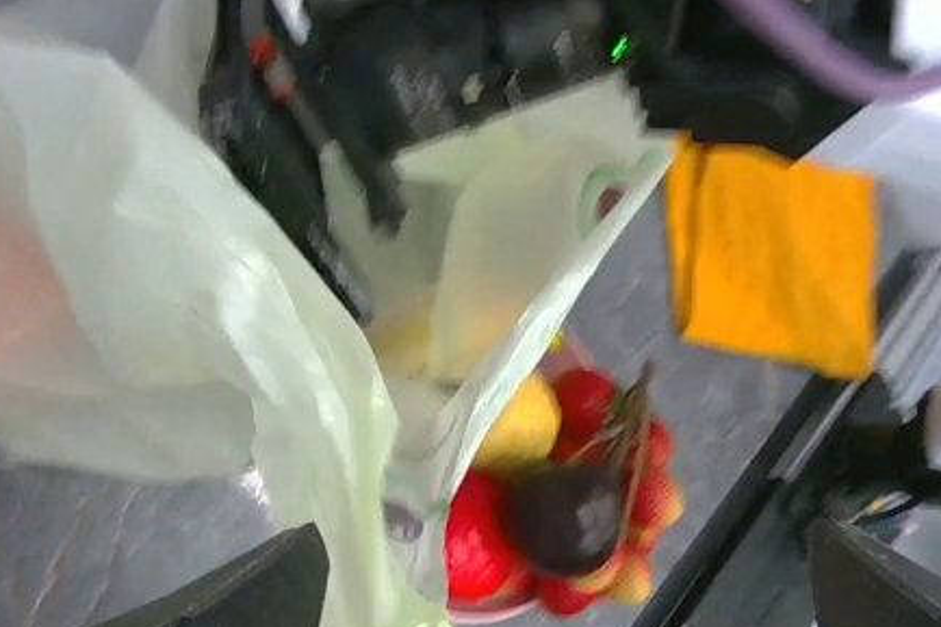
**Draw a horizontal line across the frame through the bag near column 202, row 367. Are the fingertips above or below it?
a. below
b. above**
a

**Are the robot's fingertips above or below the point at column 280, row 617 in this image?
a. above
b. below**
a

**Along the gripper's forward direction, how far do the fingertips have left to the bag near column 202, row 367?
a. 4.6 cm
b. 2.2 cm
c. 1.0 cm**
a

